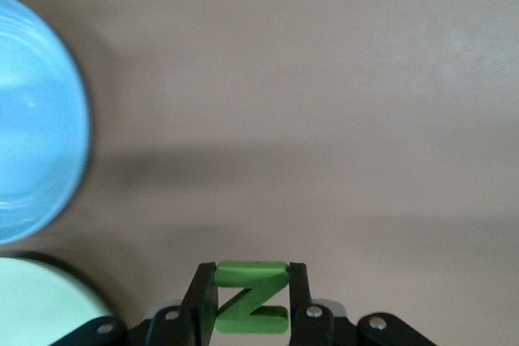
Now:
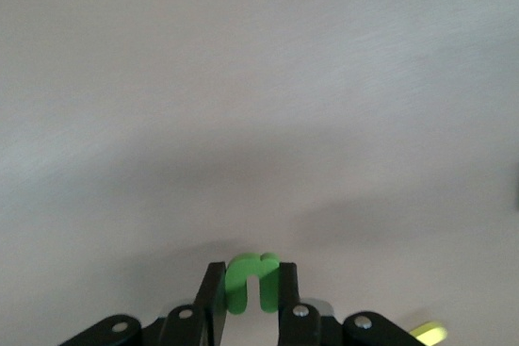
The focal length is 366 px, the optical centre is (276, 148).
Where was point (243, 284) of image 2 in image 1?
moved
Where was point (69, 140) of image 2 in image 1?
out of view
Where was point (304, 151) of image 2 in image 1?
out of view
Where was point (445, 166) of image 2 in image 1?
out of view
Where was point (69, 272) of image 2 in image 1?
[405, 49]
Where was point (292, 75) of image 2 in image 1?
out of view
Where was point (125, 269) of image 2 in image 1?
[456, 57]
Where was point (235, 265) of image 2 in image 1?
moved
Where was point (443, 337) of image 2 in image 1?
out of view
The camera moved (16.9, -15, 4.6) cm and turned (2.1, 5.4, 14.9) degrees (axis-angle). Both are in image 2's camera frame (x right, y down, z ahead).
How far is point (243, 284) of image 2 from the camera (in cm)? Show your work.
In image 1: it moved, so can't triangulate
Depth by eye ≈ 15.0 cm
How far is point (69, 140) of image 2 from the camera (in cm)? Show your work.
In image 1: out of view, so can't triangulate
Depth by eye ≈ 20.7 cm
